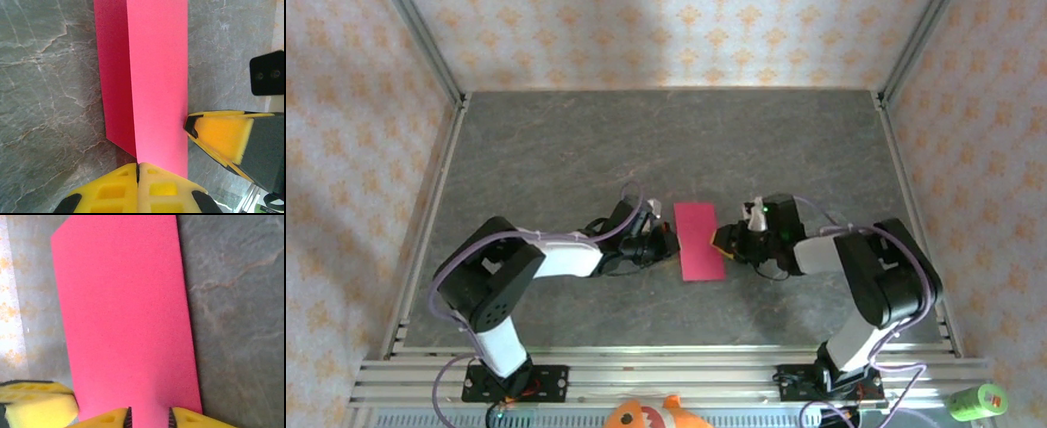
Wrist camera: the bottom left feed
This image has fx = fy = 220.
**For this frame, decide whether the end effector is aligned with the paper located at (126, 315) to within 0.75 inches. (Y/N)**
N

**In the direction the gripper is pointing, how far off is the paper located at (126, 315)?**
33 millimeters

